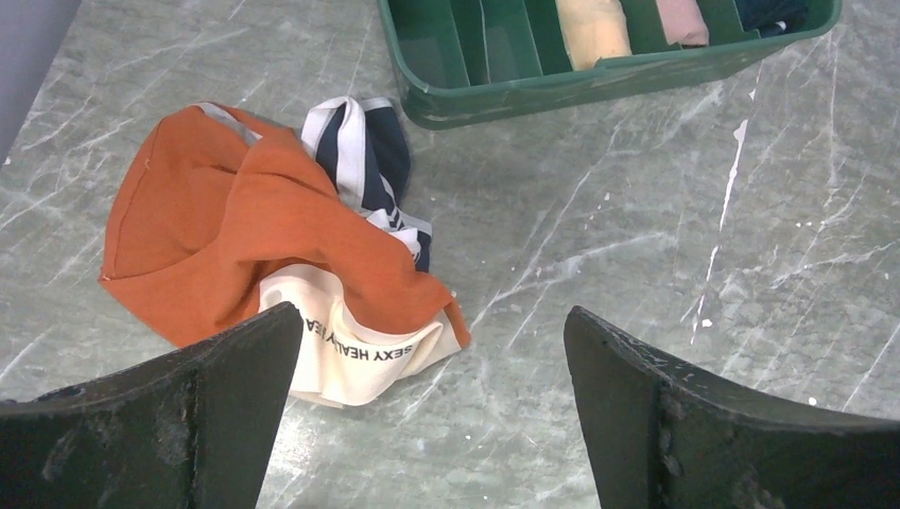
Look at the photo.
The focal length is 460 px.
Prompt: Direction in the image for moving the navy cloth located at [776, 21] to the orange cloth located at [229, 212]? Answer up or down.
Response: down

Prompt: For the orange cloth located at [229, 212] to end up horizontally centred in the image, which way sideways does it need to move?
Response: right

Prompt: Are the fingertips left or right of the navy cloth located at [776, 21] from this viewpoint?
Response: left

